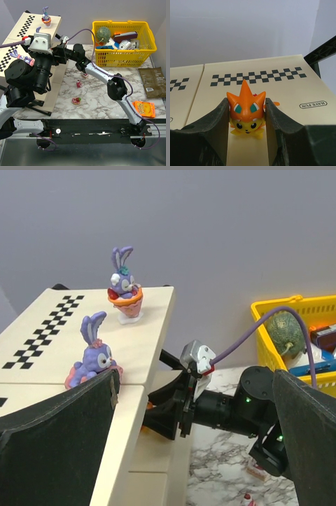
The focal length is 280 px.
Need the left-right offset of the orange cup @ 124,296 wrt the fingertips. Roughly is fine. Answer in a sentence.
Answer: The left/right gap between the gripper fingers and the orange cup @ 124,296 measures 109 mm left.
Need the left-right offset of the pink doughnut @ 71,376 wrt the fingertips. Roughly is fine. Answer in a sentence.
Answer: The left/right gap between the gripper fingers and the pink doughnut @ 71,376 measures 145 mm left.
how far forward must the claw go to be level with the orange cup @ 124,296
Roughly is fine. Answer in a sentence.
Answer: Ignoring sideways offset, the orange cup @ 124,296 is ahead of the fingertips along the gripper's pointing direction by 215 mm.
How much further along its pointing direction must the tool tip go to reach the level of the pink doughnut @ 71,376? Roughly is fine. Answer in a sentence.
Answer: Along where the gripper points, the separation between its tips and the pink doughnut @ 71,376 is 84 mm.
